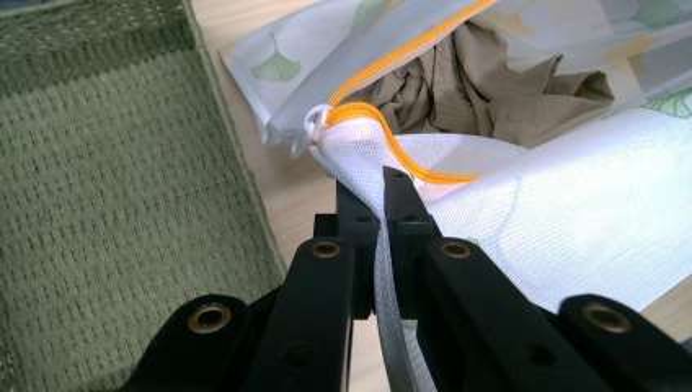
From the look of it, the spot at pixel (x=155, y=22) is 37.5 centimeters from the camera.
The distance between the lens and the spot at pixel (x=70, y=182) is 35.1 centimeters.
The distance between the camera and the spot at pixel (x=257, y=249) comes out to 36.9 centimeters.
